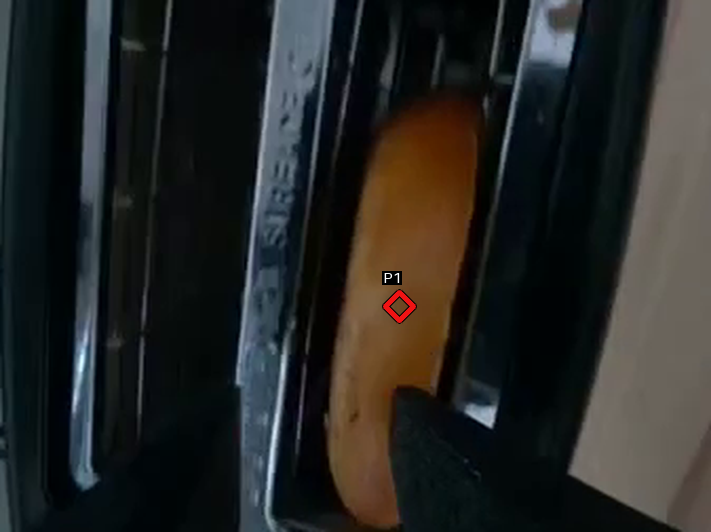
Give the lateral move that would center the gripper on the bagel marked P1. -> 0.010 m to the right, approximately.
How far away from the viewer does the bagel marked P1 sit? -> Around 0.106 m.
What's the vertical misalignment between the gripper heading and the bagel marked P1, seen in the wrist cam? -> Around 0.019 m up, I think.
